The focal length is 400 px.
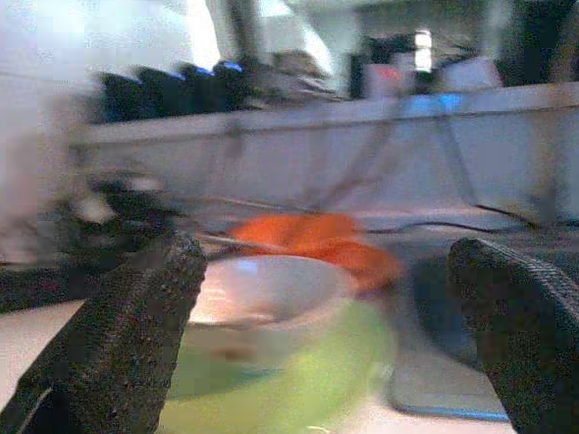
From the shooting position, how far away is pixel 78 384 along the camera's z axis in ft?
0.18

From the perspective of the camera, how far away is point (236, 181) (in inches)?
29.38

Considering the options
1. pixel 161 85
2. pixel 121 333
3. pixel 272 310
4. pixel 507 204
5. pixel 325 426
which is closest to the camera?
pixel 121 333

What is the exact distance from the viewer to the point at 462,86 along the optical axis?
59.1 cm

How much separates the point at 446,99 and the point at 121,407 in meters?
0.64

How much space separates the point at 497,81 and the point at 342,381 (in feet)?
1.66

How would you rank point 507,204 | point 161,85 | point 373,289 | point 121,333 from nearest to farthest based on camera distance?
1. point 121,333
2. point 373,289
3. point 507,204
4. point 161,85

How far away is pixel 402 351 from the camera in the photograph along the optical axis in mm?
343

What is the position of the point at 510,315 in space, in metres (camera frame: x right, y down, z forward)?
(0.043, 0.019, 0.077)

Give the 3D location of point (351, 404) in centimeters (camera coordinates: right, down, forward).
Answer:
(4.5, 13.4, 28.0)

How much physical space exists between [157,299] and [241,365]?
242 millimetres

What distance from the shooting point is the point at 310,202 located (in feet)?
2.33

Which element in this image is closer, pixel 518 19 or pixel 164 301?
pixel 164 301

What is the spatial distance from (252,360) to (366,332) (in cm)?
11.5

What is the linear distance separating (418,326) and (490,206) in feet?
1.13

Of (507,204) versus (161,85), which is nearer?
(507,204)

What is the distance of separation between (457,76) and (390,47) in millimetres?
139

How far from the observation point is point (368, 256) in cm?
55.7

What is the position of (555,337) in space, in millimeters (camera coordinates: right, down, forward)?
(44, 20, 65)

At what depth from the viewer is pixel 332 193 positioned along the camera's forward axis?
2.280 ft

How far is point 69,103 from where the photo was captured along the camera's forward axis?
826mm

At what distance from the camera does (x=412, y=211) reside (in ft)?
2.24
